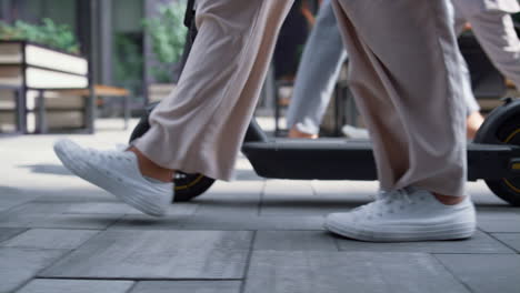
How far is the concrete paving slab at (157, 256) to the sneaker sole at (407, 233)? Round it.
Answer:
Around 44 cm.
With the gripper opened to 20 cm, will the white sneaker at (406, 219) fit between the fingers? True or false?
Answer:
True.
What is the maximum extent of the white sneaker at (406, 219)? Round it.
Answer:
Around 26 cm.
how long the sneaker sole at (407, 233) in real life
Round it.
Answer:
Around 26 cm.
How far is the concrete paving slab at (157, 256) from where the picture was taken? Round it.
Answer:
Around 154 cm.
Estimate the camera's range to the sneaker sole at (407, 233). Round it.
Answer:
Around 167 cm.
